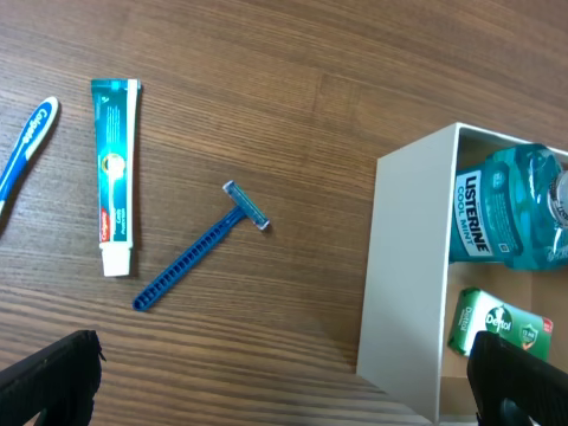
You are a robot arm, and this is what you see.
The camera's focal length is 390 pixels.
Q: A gripper sweeps horizontally across the image from the right edge to the left edge. Which does it pass first, the teal toothpaste tube or the bottle seen at 527,201?
A: The bottle
Q: Dragging the mouse pointer from the teal toothpaste tube to the bottle seen at 527,201 in this image, which way would it move, left or right?
A: Right
Q: Which side of the photo, top or bottom, should a crop start from so that the teal toothpaste tube disappears before the bottle seen at 527,201?
A: Top
